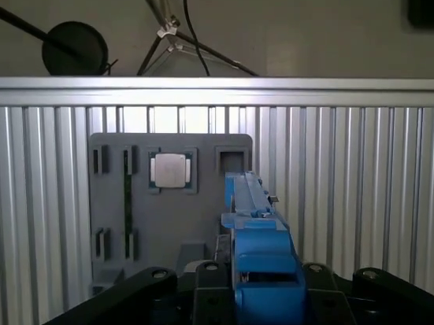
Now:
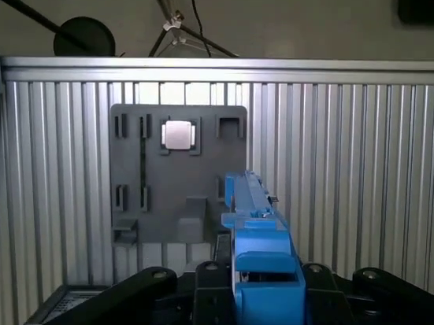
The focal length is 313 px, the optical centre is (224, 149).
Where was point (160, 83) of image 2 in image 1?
[148, 108]
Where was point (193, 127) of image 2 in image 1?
[188, 160]
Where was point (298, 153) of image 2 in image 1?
[313, 189]
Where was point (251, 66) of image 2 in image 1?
[254, 86]
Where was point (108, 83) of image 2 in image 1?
[86, 107]
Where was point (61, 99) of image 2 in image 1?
[30, 127]
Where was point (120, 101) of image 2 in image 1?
[101, 130]
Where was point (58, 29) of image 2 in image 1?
[46, 36]
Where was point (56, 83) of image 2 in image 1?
[24, 107]
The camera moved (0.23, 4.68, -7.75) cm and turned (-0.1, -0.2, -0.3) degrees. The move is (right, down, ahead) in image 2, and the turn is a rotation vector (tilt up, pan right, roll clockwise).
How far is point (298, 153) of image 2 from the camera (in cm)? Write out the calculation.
Match in image 1: (313, 189)
Lens distortion: small
Without the rotation = (313, 189) rotated by (0.1, 0.2, 0.3) degrees = (314, 189)
Shift in y = 189 − 153 = 36 px
Pixels from centre = 189 − 149 = 40 px
Depth = (focal length × move down − pixels from centre × move ahead) ÷ shift = (313 × 4.68 − 40 × (-7.75)) ÷ 36 = (1464.84 − (-310)) ÷ 36 = 1774.84 ÷ 36 = 49.3 cm
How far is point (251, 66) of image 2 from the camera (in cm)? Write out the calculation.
Match in image 1: (254, 86)
Lens distortion: small
Without the rotation = (254, 86) rotated by (0.1, 0.2, 0.3) degrees = (255, 86)
Shift in y = 86 − 66 = 20 px
Pixels from centre = 86 − 149 = -63 px
Depth = (focal length × move down − pixels from centre × move ahead) ÷ shift = (313 × 4.68 − (-63) × (-7.75)) ÷ 20 = (1464.84 − 488.25) ÷ 20 = 976.59 ÷ 20 = 48.8 cm
